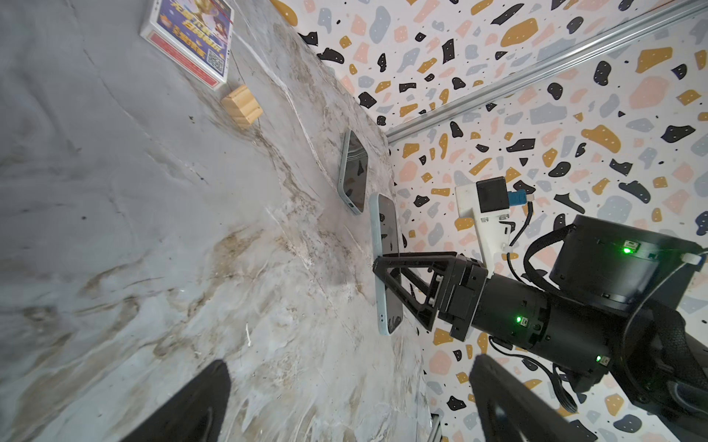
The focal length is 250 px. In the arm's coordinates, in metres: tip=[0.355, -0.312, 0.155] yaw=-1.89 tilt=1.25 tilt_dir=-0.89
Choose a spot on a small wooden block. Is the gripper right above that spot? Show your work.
Small wooden block: at (239, 103)
Where the gripper would land: (157, 373)
Error right in the picture ≈ -0.004 m
Error up in the picture ≈ 0.219 m
Picture right, in the arm's axes = (cos(yaw), sin(yaw)) = (cos(-1.89), sin(-1.89)) = (-0.314, -0.949)
Picture up, in the arm's axes = (-sin(yaw), cos(yaw)) = (0.949, -0.314)
Move = error right × picture right + error up × picture up = -0.004 × (-0.314, -0.949) + 0.219 × (0.949, -0.314) = (0.209, -0.065) m
New position = tip + move = (0.355, -0.312) + (0.209, -0.065) = (0.564, -0.377) m
Length of the move = √(0.209² + (-0.065)²) = 0.219 m
Lined up (within 0.02 m)? 0.219 ≥ 0.02, so no
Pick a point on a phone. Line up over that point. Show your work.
Phone: at (355, 157)
Where the gripper would land: (157, 373)
Error right in the picture ≈ 0.220 m
Error up in the picture ≈ 0.325 m
Picture right, in the arm's axes = (cos(yaw), sin(yaw)) = (cos(-1.89), sin(-1.89)) = (-0.314, -0.949)
Picture up, in the arm's axes = (-sin(yaw), cos(yaw)) = (0.949, -0.314)
Move = error right × picture right + error up × picture up = 0.220 × (-0.314, -0.949) + 0.325 × (0.949, -0.314) = (0.239, -0.311) m
New position = tip + move = (0.355, -0.312) + (0.239, -0.311) = (0.594, -0.623) m
Length of the move = √(0.239² + (-0.311)²) = 0.392 m
Lined up before moving (within 0.02 m)? 0.392 ≥ 0.02, so no
